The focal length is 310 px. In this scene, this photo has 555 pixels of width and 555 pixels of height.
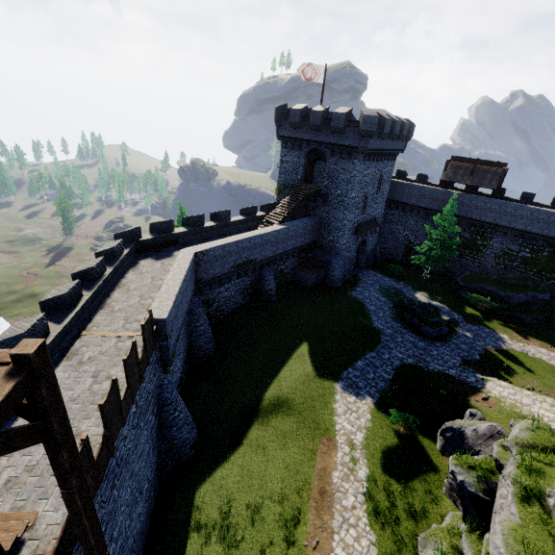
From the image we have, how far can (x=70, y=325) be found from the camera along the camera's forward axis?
1393 centimetres

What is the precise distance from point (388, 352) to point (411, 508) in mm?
11229

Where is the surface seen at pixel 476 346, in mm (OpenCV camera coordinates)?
(17055, 5893, 25775)

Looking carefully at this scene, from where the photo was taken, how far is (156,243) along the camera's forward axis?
23.8 metres

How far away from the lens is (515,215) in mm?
33136

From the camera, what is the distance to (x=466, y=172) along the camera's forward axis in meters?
35.9

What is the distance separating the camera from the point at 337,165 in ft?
100

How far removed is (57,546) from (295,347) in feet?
60.2

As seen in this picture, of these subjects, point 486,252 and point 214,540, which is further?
point 486,252

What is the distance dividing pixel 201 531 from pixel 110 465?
7.52 metres

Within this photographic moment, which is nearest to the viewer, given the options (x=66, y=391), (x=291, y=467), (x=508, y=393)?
(x=66, y=391)

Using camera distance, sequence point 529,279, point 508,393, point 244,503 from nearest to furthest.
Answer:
point 244,503
point 508,393
point 529,279

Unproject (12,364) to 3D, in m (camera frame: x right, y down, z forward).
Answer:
(-3.48, 1.13, 4.17)

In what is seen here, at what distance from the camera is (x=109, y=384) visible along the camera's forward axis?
12.2 meters

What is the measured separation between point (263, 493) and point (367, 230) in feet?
91.6

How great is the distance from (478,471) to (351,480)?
18.6ft

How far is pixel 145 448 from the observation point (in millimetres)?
13901

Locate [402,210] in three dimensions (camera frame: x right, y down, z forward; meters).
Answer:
(17.03, -9.18, 41.17)

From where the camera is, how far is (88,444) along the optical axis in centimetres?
830

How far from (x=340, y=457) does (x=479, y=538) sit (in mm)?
6347

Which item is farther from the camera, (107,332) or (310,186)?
(310,186)

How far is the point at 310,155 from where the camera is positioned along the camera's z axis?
3316cm

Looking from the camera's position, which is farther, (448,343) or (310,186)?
(310,186)
